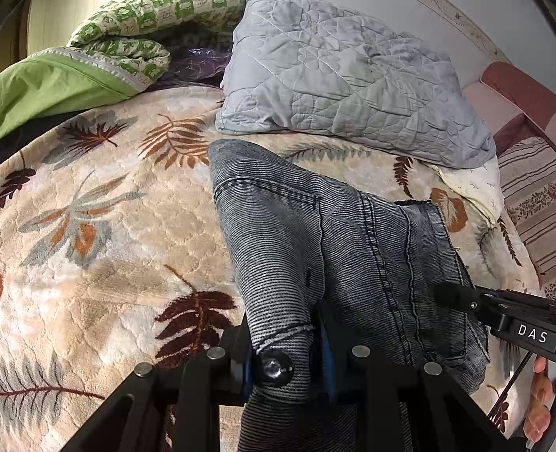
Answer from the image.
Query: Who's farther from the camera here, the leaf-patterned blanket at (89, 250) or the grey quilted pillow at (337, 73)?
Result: The grey quilted pillow
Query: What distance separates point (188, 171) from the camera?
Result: Approximately 276mm
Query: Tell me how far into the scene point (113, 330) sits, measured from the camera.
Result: Approximately 135mm
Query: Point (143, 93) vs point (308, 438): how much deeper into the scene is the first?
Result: Approximately 289mm
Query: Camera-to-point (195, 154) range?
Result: Approximately 302mm
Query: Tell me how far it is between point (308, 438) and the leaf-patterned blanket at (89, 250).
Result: Approximately 223mm
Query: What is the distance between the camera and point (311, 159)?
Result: Approximately 356mm
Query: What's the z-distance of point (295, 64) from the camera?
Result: Approximately 331mm
